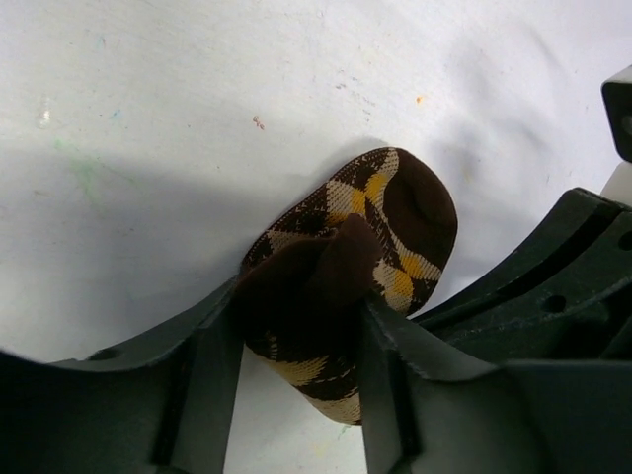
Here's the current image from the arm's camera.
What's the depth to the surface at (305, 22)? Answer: Depth: 15.9cm.
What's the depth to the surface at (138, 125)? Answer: Depth: 12.2cm.
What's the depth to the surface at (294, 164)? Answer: Depth: 16.4cm.
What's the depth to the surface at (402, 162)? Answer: Depth: 18.5cm.
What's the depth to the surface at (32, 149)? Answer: Depth: 10.5cm.
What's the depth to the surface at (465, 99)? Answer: Depth: 24.6cm.
